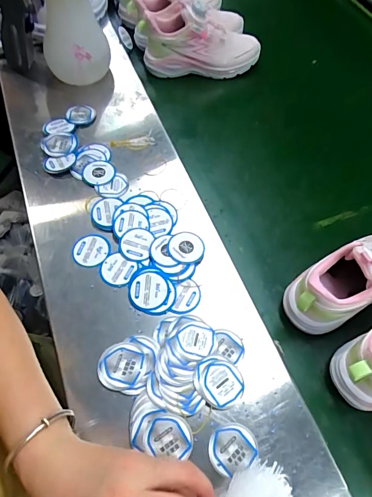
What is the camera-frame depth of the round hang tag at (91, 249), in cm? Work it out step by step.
Edges: (72, 251), (110, 251)
True size across the line of sight ≈ 5.0 cm
Apparent size = 110 - 72 = 38 px
Focal length ≈ 360 px
Depth = focal length × true size / apparent size = 360 × 5.0 / 38 = 47.4 cm
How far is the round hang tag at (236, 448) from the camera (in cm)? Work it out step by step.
Edges: (231, 424), (231, 477)
True size across the line of sight ≈ 5.4 cm
Apparent size = 477 - 424 = 53 px
Depth = focal length × true size / apparent size = 360 × 5.4 / 53 = 36.7 cm
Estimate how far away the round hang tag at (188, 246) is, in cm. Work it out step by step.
Edges: (168, 248), (204, 248)
True size across the line of sight ≈ 4.8 cm
Apparent size = 204 - 168 = 36 px
Depth = focal length × true size / apparent size = 360 × 4.8 / 36 = 48.0 cm
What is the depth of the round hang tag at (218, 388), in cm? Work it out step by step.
Edges: (221, 361), (221, 410)
True size across the line of sight ≈ 5.3 cm
Apparent size = 410 - 361 = 49 px
Depth = focal length × true size / apparent size = 360 × 5.3 / 49 = 38.9 cm
